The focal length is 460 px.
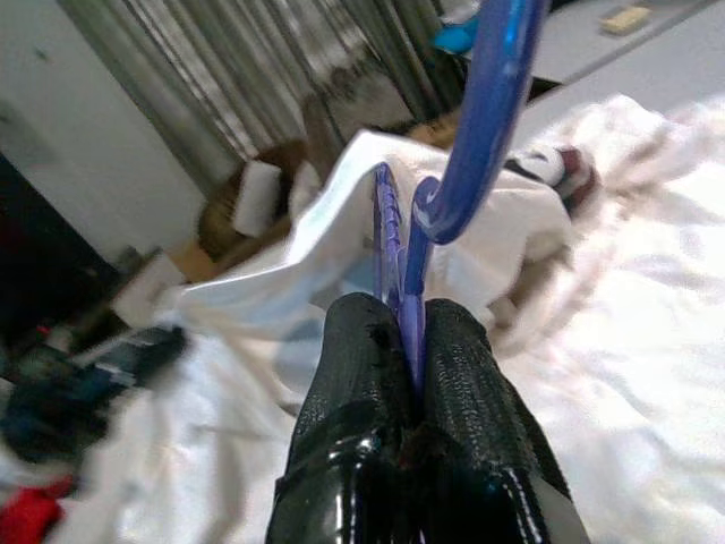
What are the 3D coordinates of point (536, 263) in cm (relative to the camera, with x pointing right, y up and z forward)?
(12.7, 0.6, 32.6)

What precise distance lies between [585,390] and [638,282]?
0.096 meters

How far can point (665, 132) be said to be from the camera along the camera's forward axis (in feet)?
1.145

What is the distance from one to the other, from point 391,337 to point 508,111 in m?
0.038

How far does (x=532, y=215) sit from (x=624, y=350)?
0.096 meters

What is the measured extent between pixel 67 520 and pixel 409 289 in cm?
56.2

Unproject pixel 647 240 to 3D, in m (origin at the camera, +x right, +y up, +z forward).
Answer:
(0.208, 0.022, 0.325)

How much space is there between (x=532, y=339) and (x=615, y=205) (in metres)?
0.146

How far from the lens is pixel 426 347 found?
76 mm

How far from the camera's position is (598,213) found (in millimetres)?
355

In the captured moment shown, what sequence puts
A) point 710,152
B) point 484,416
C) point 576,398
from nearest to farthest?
point 484,416
point 576,398
point 710,152

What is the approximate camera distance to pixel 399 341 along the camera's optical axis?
76 mm

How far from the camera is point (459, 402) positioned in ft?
0.208

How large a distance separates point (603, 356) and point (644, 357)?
2.1cm

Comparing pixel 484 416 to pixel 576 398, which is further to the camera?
pixel 576 398

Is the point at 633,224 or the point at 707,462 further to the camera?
the point at 633,224

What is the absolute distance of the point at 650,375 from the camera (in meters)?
0.243

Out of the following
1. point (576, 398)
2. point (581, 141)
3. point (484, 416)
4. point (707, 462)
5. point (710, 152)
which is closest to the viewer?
point (484, 416)

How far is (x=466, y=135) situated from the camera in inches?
2.15

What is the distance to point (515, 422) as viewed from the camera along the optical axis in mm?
61

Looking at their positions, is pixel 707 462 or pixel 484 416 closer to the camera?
pixel 484 416

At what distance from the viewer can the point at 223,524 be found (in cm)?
31.2

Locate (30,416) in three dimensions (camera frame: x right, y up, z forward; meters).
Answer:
(-0.207, -0.091, 0.285)
